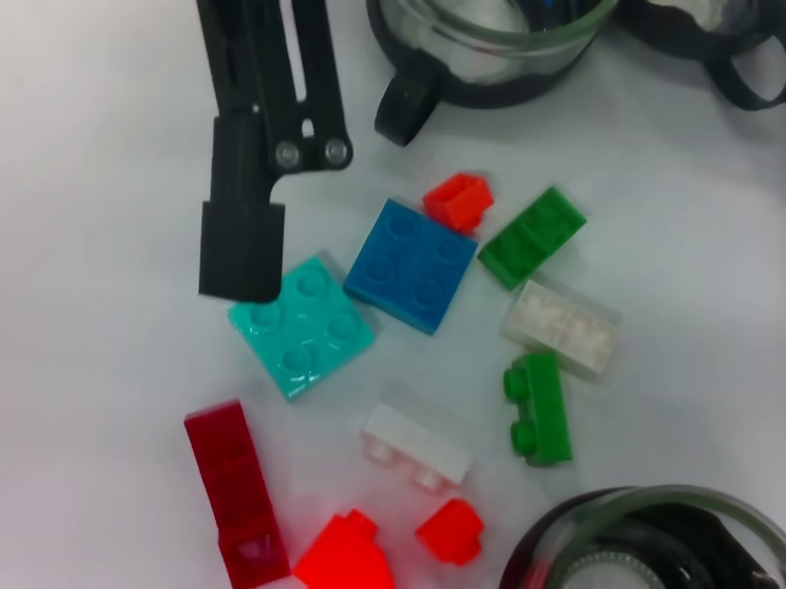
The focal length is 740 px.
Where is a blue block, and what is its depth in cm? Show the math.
Position in the image: (408, 270)
Edges: (388, 312), (433, 222)
Size in pixels = sqrt((433 - 388)^2 + (312 - 222)^2) = 101 px
True size: about 3.1 cm
Distance = focal length * true size / size in pixels = 740 * 3.1 / 101 = 22.7 cm
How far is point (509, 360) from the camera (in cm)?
22.8
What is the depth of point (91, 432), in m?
0.207
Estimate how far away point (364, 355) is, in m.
0.222
